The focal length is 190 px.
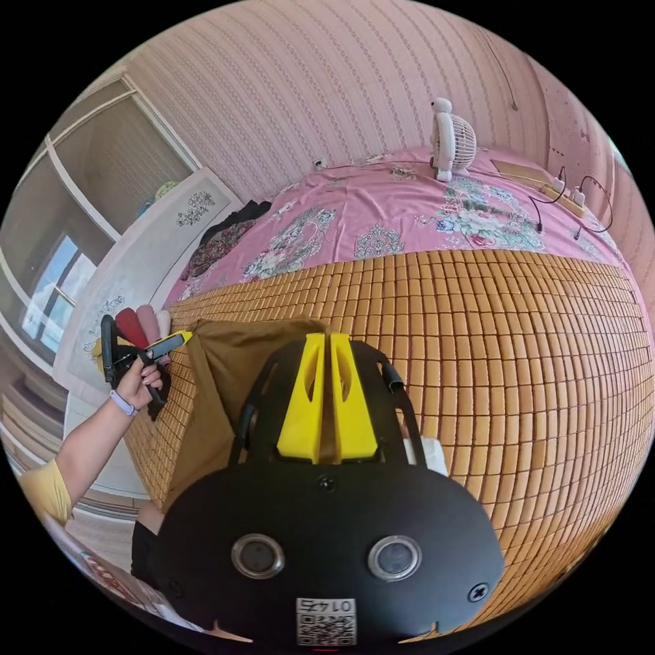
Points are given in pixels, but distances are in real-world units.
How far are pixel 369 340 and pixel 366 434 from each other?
9.43 inches

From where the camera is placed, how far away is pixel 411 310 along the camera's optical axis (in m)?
0.288

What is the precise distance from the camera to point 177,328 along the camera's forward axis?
65.3 cm

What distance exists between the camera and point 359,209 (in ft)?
1.674

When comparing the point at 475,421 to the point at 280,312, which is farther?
the point at 280,312

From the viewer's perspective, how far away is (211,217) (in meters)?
1.093

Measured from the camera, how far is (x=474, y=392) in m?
0.196

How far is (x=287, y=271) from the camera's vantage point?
1.609 ft

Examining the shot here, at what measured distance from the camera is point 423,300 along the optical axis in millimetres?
289

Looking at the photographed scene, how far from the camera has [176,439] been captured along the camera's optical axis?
0.350m

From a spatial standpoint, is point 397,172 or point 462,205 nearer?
point 462,205

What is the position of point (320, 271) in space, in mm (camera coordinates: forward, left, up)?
(424, 21, 141)

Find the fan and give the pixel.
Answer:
[454,143]

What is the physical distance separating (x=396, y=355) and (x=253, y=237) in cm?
78.7

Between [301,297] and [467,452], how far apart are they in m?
0.393

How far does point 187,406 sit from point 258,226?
2.673 feet

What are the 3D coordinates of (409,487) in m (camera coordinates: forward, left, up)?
(0.041, -0.023, -0.044)

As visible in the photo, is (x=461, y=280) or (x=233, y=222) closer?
(x=461, y=280)
